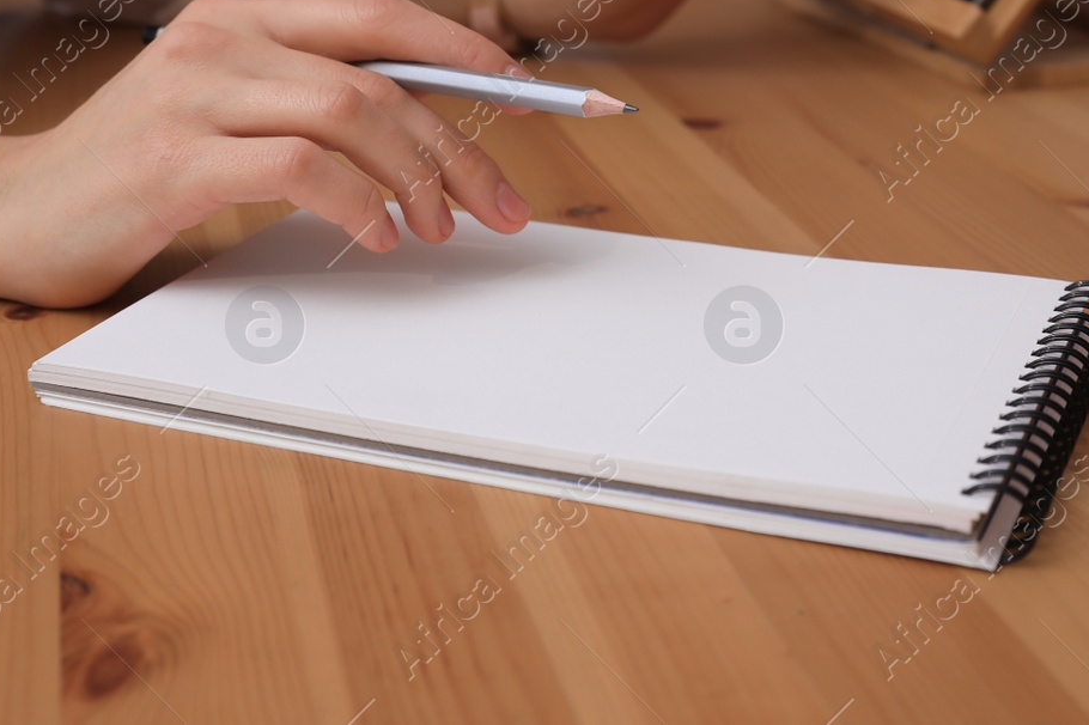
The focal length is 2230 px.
Q1. How long do you think the white paper on desk at (590,373) is?
A1. approx. 19.7 cm

Q2. How far should the jaws open to grab the pencil at (491,86)?
A2. approx. 0.6 cm

Q3. distance from camera to the pencil at (491,86)?
A3. approx. 51.1 cm

Q4. what depth is the black wire spiral at (1050,409) at
A4. approx. 44.1 cm

